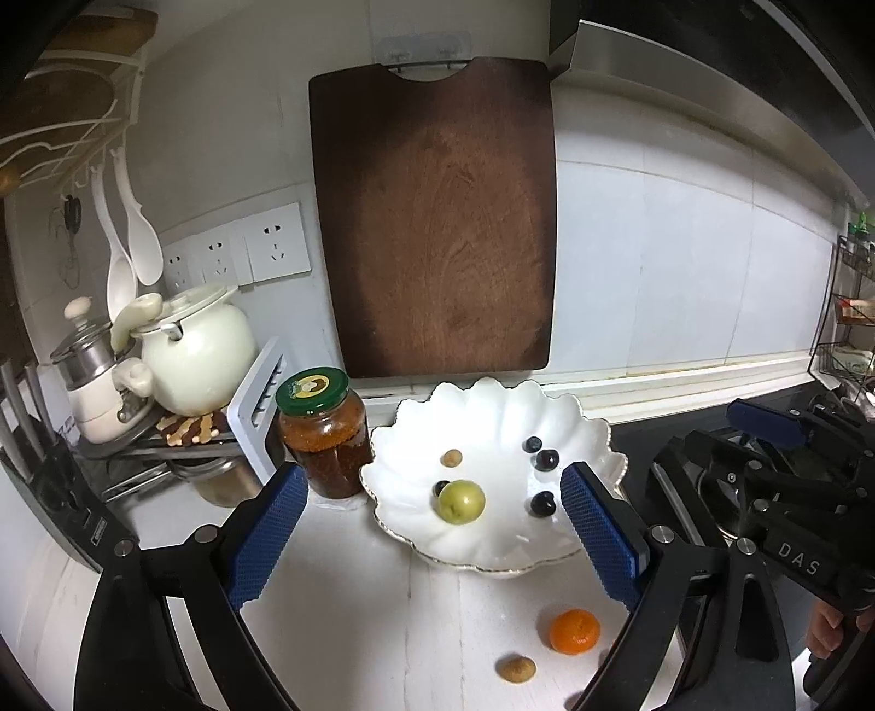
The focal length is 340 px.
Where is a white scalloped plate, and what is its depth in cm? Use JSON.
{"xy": [492, 416], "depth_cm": 46.2}
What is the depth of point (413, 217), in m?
0.341
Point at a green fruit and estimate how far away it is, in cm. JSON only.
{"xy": [459, 502], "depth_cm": 32.7}
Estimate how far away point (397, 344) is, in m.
0.419
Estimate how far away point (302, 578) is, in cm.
29.3
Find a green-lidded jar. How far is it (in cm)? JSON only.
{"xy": [323, 432], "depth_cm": 33.0}
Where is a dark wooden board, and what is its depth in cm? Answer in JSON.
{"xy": [437, 219], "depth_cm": 34.2}
